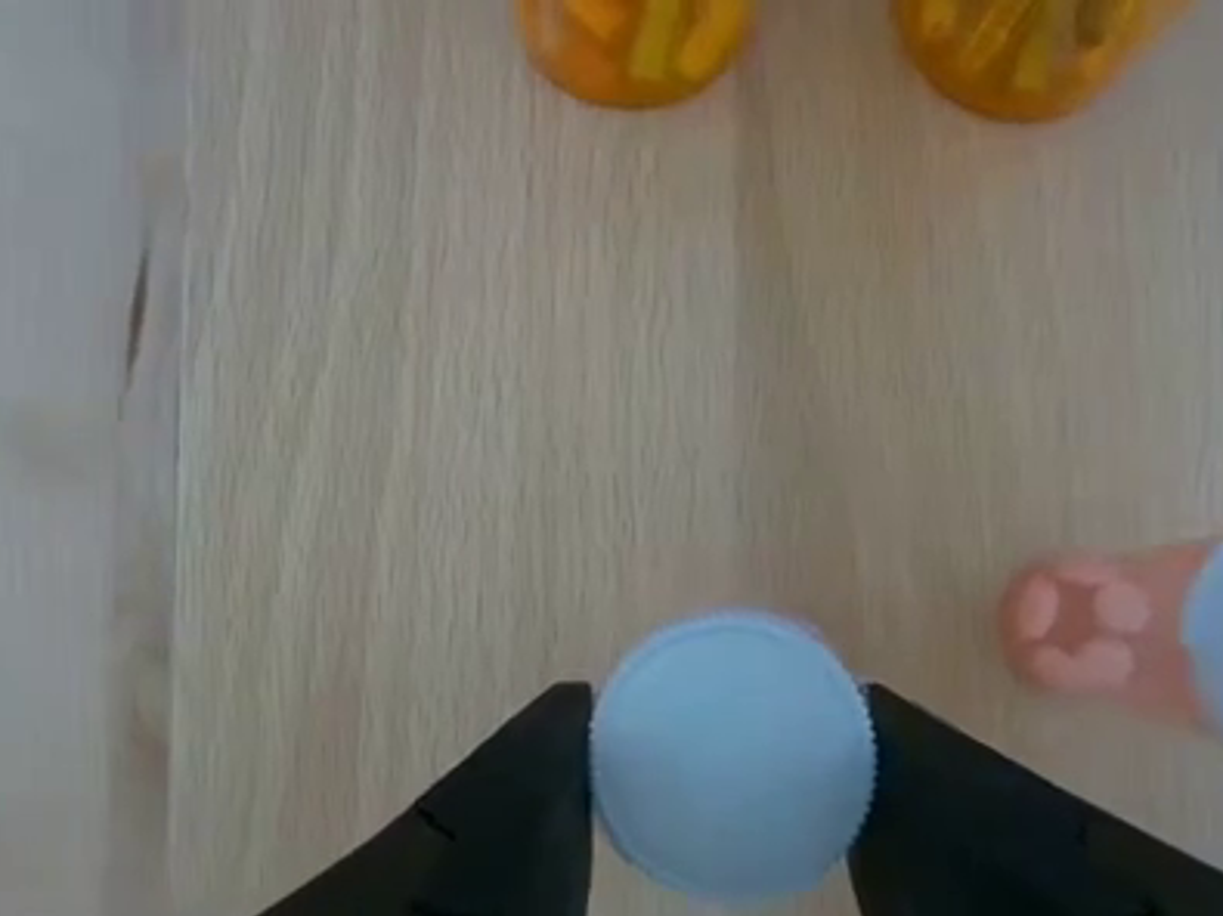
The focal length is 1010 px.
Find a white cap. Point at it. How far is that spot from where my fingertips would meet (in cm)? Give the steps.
Where the fingertips would meet: pixel (714, 742), depth ≈ 11.0 cm
White cap: pixel (732, 731), depth ≈ 9.0 cm
Forward = object depth - fingertip depth = 9.0 - 11.0 = -2.0 cm
Right of the fingertips ≈ 0.0 cm
Down from the fingertips ≈ -0.4 cm
Straight-line distance = √(forward² + right² + down²) = √((-2.0)² + 0.0² + (-0.4)²) = 2.0 cm
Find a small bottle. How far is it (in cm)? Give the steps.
Position in the image: (630, 51)
Edges: (530, 54), (735, 54)
Apparent size = 735 - 530 = 205 px
Physical size ≈ 3.1 cm
Depth = focal length · physical size / apparent size = 1010 · 3.1 / 205 = 15.3 cm
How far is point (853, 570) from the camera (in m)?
0.15
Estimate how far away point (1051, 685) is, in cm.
14.9
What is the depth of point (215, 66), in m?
0.15
